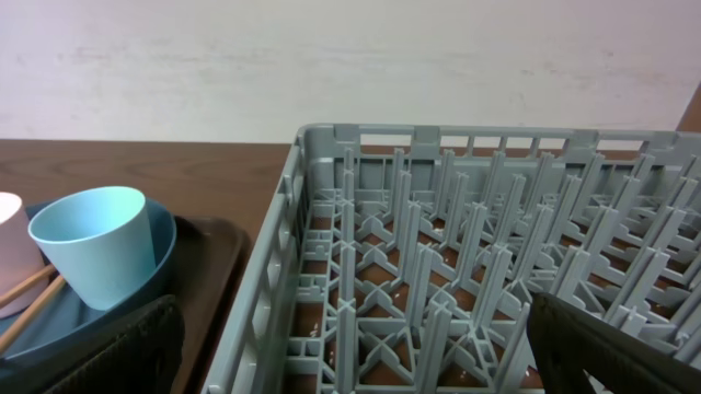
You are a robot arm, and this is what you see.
Looking down the gripper's axis, how far ahead of the tips is the pink cup near <20, 256>?
=> roughly 6.2 inches
How far is the blue plate near <67, 319> in front of your fingers, counting only the gripper's forward direction?
=> roughly 5.7 inches
How far is the pink cup near <20, 256> displaced sideways from the gripper fingers?
=> left 10.1 inches
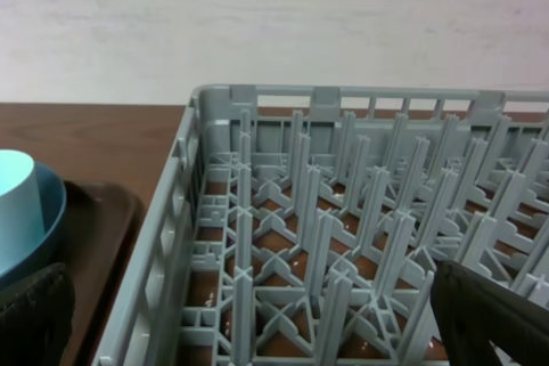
Looking down the gripper's axis, how far ahead of the tips is the light blue cup near <0, 236>?
=> roughly 5.8 inches
How far is the light blue cup near <0, 236> displaced sideways from the gripper fingers?
=> left 7.1 inches
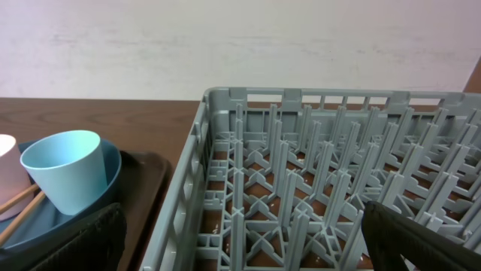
Looking down the gripper's axis, how far ahead of the tips is the blue plate near <46, 220>?
=> roughly 5.7 inches
How far is the light blue cup near <61, 151> displaced sideways from the gripper fingers?
=> left 8.6 inches
